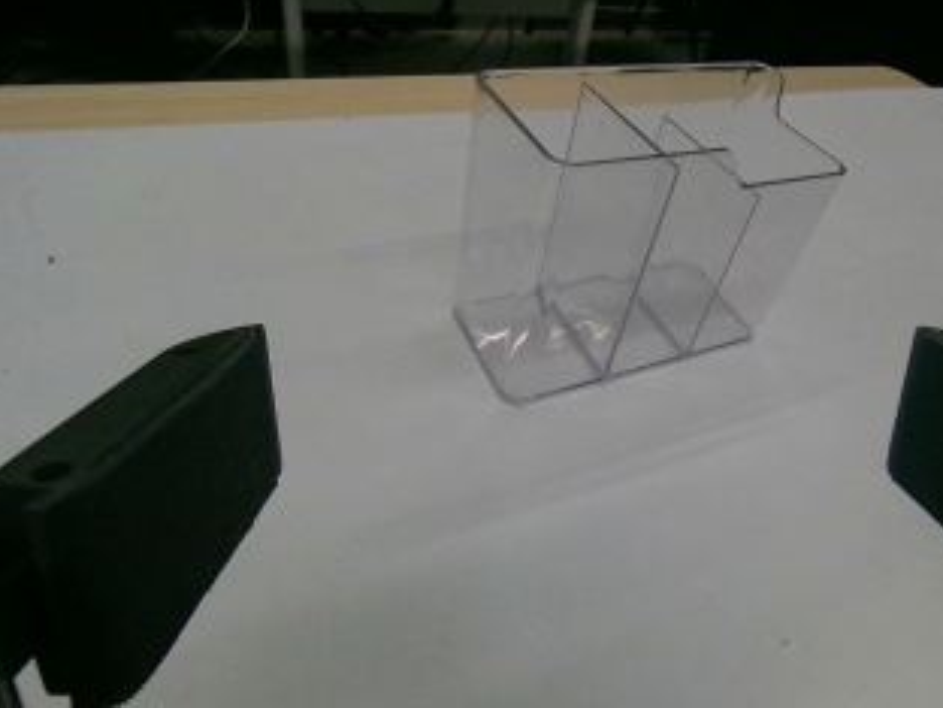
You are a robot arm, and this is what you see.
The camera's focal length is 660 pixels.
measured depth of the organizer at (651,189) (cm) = 19.5
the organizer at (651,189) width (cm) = 13.3
